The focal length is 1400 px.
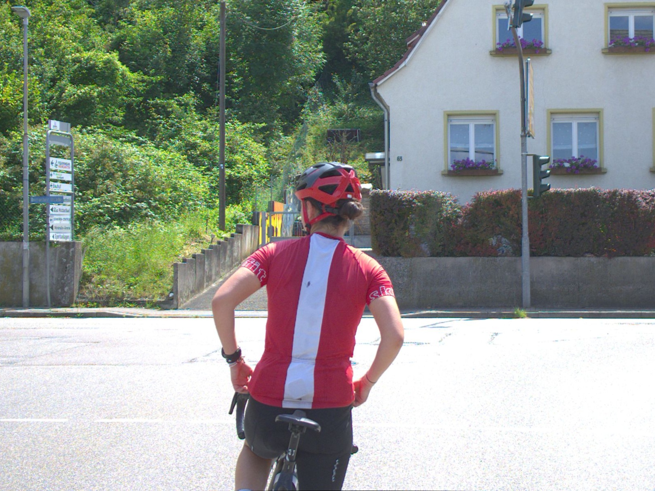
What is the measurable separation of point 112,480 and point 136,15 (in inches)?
2009

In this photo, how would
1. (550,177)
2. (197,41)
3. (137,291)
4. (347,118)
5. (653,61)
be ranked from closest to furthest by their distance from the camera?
(550,177) < (137,291) < (653,61) < (197,41) < (347,118)

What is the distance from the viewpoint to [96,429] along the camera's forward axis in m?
10.4

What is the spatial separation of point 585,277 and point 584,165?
573 cm

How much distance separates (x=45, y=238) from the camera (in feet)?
102

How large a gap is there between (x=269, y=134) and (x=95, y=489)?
144 feet

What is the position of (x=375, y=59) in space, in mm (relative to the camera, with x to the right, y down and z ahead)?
(2046, -7948, 60356)

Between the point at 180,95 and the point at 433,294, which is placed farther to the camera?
the point at 180,95

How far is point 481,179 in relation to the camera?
115ft

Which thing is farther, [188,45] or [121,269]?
[188,45]

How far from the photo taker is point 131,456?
9241 millimetres

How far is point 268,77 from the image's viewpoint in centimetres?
5505

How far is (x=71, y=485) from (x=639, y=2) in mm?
28732

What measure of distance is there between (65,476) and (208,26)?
49222mm

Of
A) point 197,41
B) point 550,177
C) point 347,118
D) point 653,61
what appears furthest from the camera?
point 347,118

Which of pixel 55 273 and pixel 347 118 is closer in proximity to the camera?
pixel 55 273

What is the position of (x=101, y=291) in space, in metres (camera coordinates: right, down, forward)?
(-4.98, 1.01, 30.98)

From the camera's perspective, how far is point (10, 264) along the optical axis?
31238mm

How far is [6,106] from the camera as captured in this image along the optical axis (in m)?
36.2

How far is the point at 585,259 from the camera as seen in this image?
29.4 meters

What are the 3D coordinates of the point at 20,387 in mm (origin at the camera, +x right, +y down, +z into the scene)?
(-2906, 1333, 13323)

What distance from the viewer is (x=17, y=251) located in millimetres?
31243

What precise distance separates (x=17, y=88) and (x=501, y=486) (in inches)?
1175
